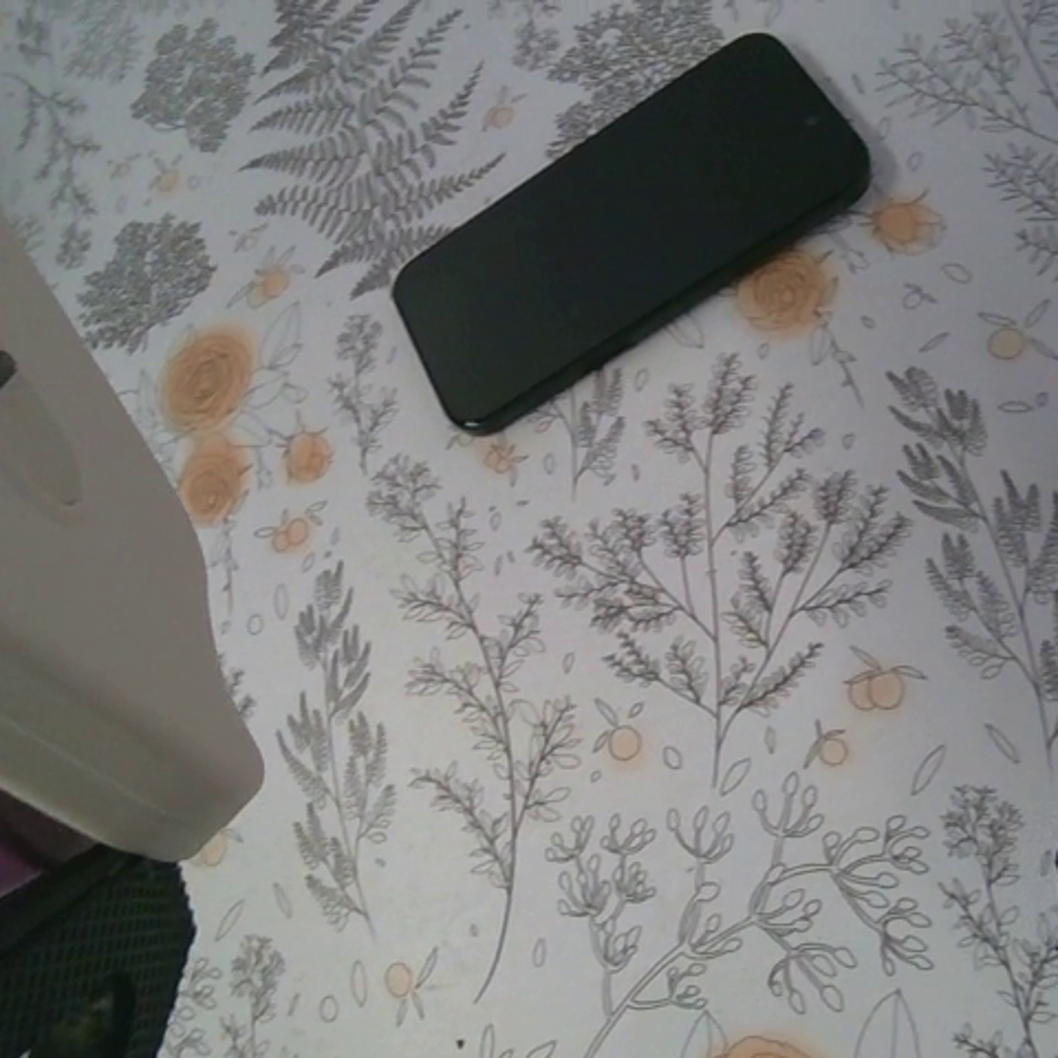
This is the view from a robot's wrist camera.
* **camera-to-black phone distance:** 0.29 m.
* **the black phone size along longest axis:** 0.15 m.
